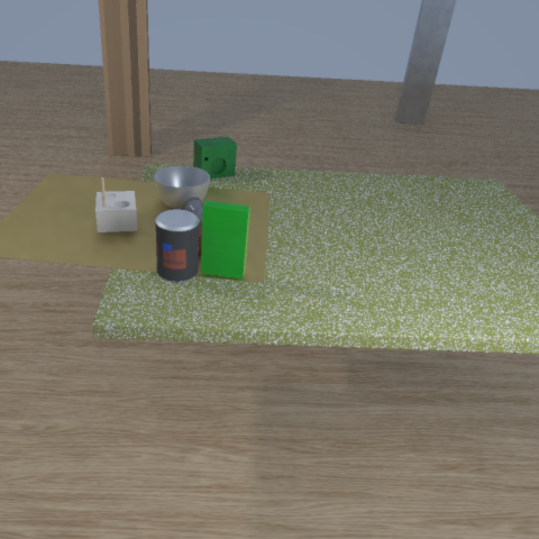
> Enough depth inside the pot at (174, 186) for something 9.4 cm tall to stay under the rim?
no
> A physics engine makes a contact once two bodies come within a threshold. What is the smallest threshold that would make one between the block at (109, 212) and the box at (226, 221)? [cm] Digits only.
18.8
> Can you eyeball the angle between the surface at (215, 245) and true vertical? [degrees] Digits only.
0
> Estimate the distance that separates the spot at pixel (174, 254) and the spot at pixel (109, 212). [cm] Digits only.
22.7
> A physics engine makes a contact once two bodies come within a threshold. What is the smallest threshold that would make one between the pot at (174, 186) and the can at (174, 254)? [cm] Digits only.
20.5
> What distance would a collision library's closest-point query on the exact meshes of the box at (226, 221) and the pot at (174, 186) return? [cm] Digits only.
22.6
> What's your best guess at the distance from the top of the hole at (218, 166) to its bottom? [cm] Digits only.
1.6
